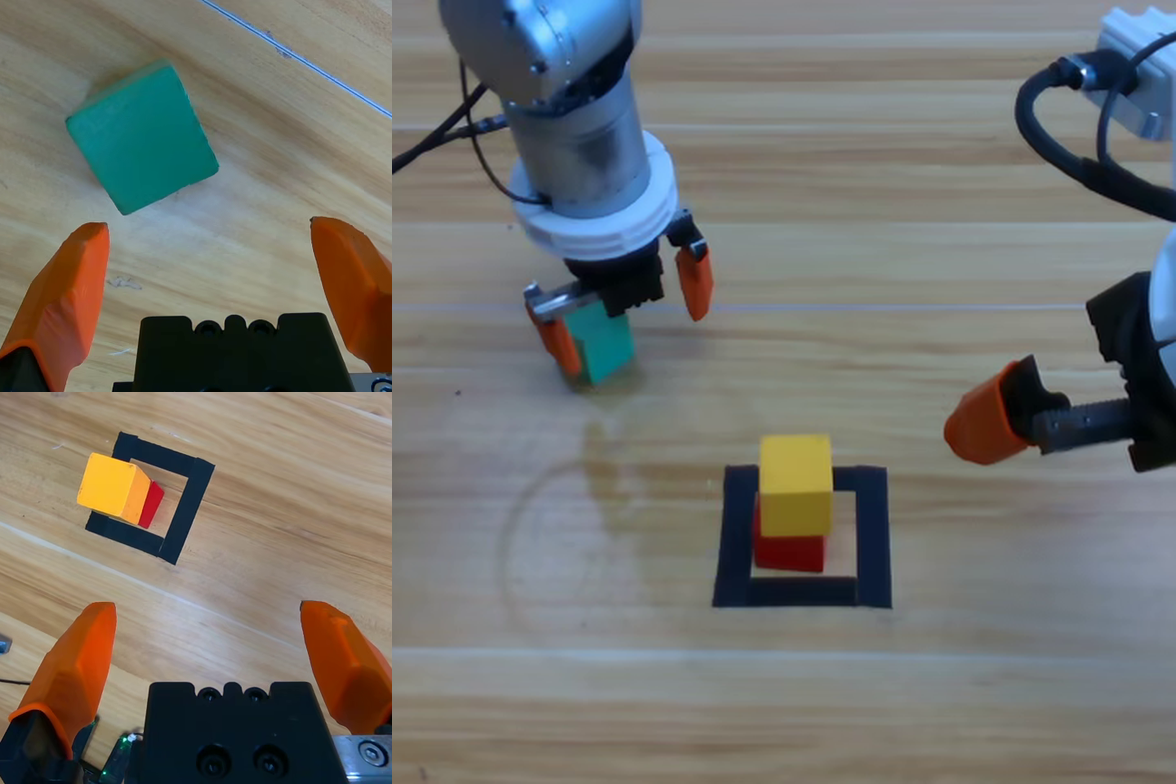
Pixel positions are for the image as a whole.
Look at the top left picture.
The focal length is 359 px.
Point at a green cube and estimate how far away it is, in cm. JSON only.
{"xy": [142, 138], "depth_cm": 12.0}
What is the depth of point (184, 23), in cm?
14.2
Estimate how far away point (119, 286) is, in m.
0.197
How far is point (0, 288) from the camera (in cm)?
19.0
